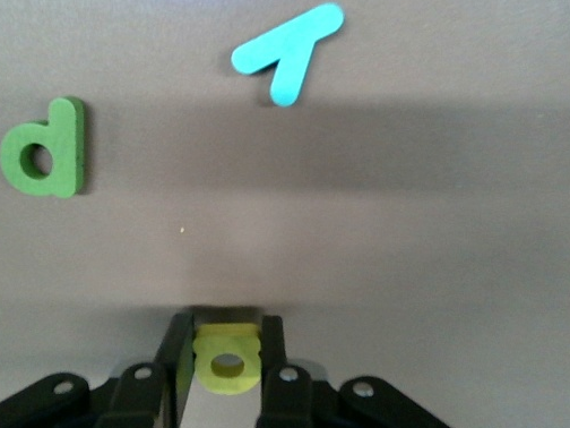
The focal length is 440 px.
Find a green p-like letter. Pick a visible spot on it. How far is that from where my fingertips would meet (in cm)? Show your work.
Where the fingertips would meet: pixel (229, 342), depth: about 16.4 cm
Green p-like letter: pixel (60, 135), depth: about 13.6 cm
Forward = object depth - fingertip depth = 13.6 - 16.4 = -2.8 cm
Right of the fingertips: about -5.1 cm
Down from the fingertips: about -7.5 cm
Total distance = sqrt(forward^2 + right^2 + down^2) = sqrt((-2.8)^2 + (-5.1)^2 + (-7.5)^2) = 9.5 cm
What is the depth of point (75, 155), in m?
0.138
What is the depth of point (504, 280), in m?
0.162
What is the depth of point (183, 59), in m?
0.138
